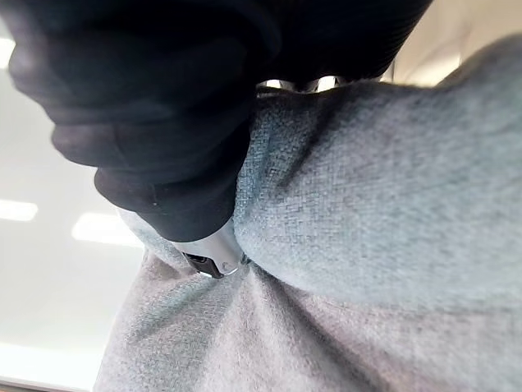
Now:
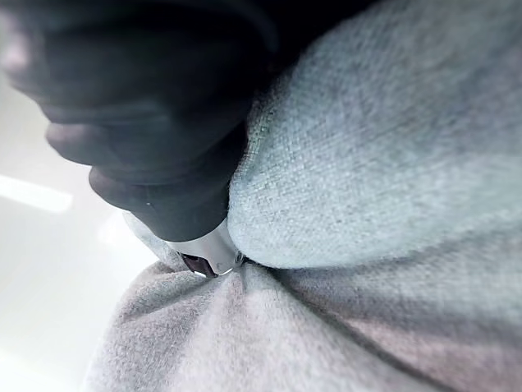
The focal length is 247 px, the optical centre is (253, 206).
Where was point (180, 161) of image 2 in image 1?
on the gripper
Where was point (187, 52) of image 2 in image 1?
on the gripper
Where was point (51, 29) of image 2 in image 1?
on the gripper
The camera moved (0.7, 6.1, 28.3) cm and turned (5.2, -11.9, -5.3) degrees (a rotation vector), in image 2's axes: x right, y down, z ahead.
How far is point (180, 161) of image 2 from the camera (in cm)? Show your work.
In image 1: it moves with the camera, so can't triangulate
Depth by eye ≈ 6.0 cm
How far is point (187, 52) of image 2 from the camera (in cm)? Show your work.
In image 1: it moves with the camera, so can't triangulate
Depth by eye ≈ 4.3 cm
